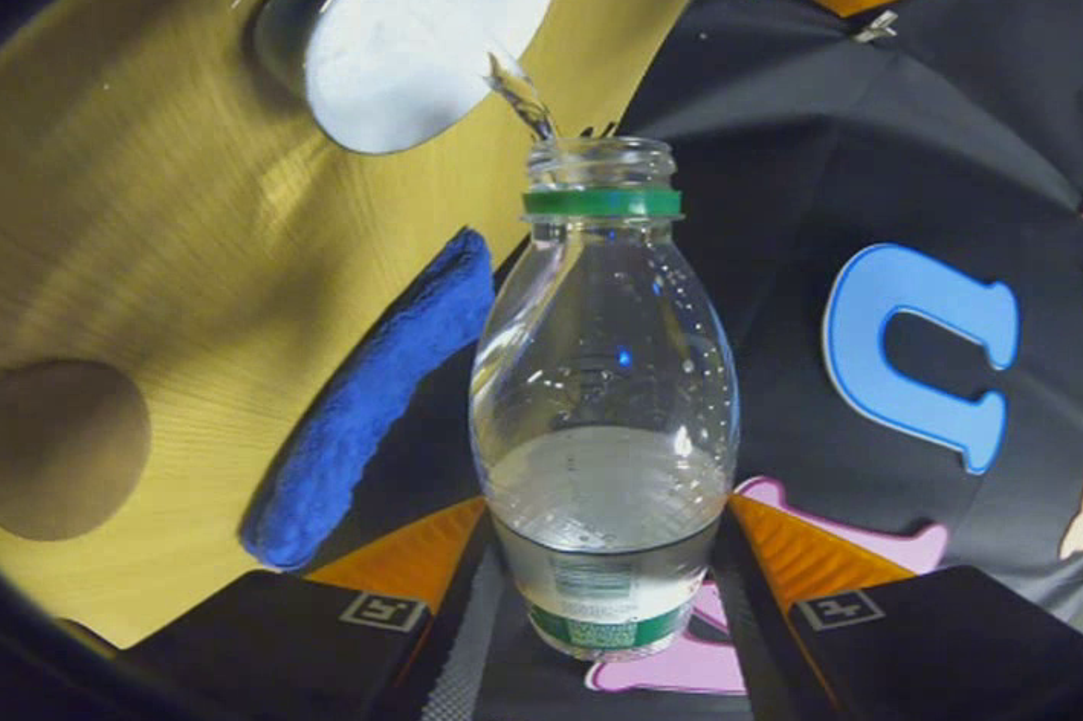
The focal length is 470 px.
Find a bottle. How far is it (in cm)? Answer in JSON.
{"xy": [601, 379], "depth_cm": 9.5}
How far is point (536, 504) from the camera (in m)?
0.102
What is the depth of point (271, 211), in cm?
12.3
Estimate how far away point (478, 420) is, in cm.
10.8
